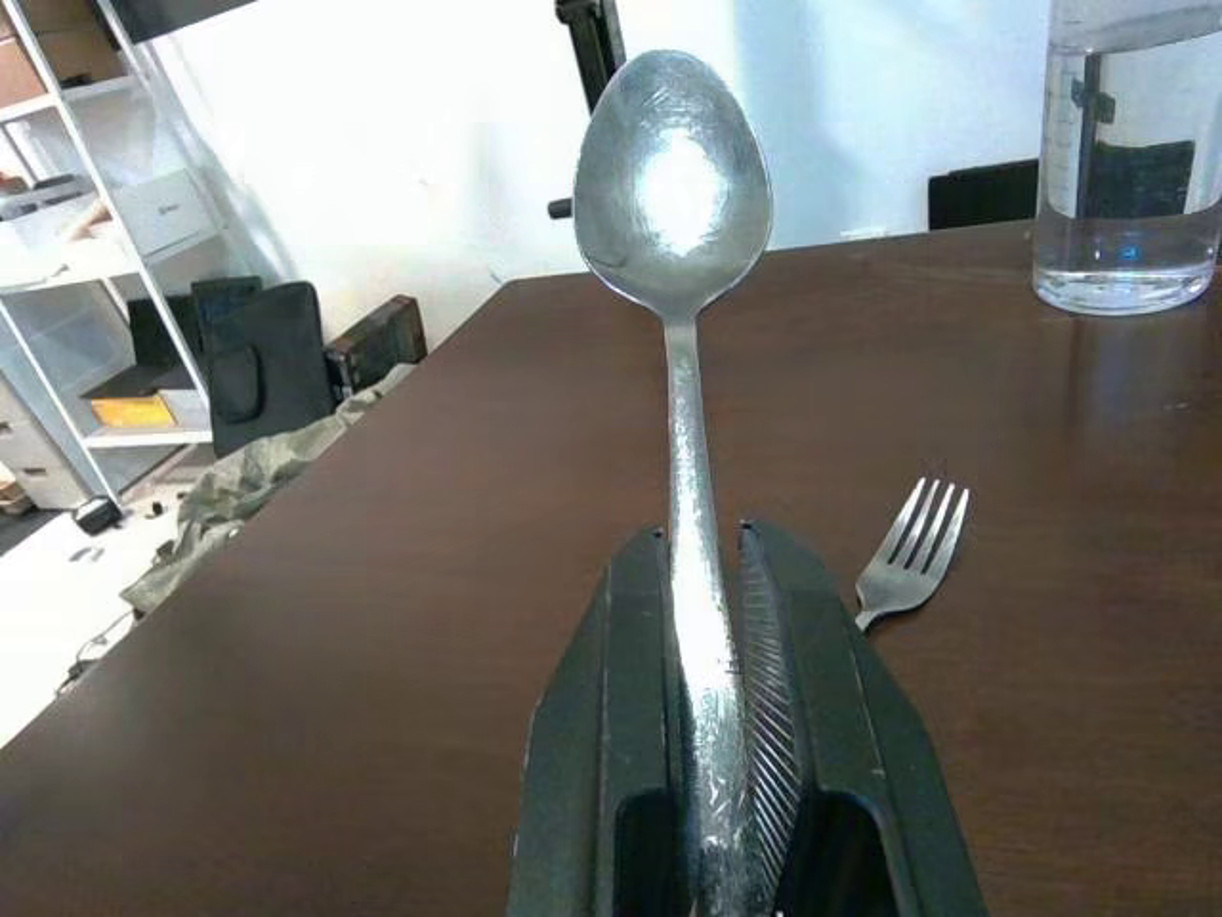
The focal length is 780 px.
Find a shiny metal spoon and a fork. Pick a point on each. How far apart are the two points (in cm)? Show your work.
Shiny metal spoon: at (673, 199), depth ≈ 14.2 cm
Fork: at (905, 572), depth ≈ 24.1 cm
Difference in the image plane ≈ 11.7 cm
Depth difference = 24.1 - 14.2 = 9.9 cm
Distance = sqrt(difference in the image plane^2 + depth difference^2) = sqrt(11.7^2 + 9.9^2) = 15.3 cm
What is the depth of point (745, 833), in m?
0.07
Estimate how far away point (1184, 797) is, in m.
0.17
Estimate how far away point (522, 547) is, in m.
0.31
